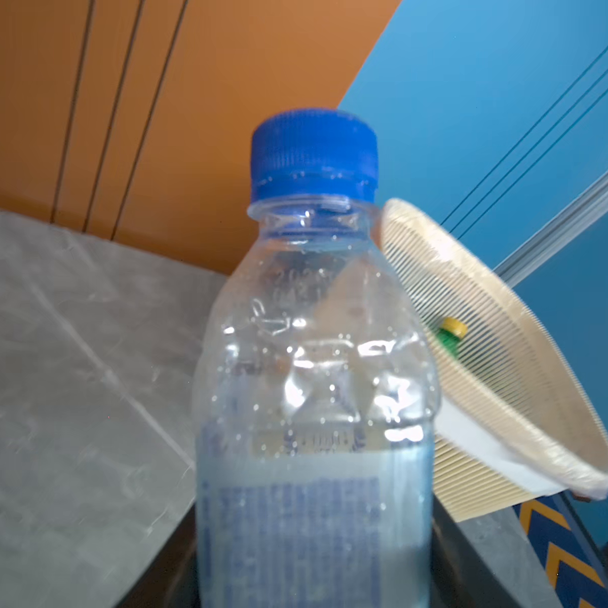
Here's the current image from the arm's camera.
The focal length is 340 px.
Input: Scanning the photo bottom row first and moving up, which gets encountered later, the yellow-capped green bottle at <453, 330> or the blue cap at <314, 148>?
(A) the yellow-capped green bottle
(B) the blue cap
Output: B
Input: To stop the yellow-capped green bottle at <453, 330> from being pushed sideways into the blue-labelled bottle at <335, 492>, which side of the yellow-capped green bottle at <453, 330> should a stopper go on, right or left, as the camera sees it?
(A) left
(B) right
Output: A
Input: If you stood behind the lens, would the blue cap at <314, 148> be on your right compared to the yellow-capped green bottle at <453, 330>?
(A) yes
(B) no
Output: B
Input: Using top-left origin pixel coordinates, which of the yellow-capped green bottle at <453, 330> or the blue cap at <314, 148> has the minimum vertical coordinate?
(A) the blue cap
(B) the yellow-capped green bottle
Output: A
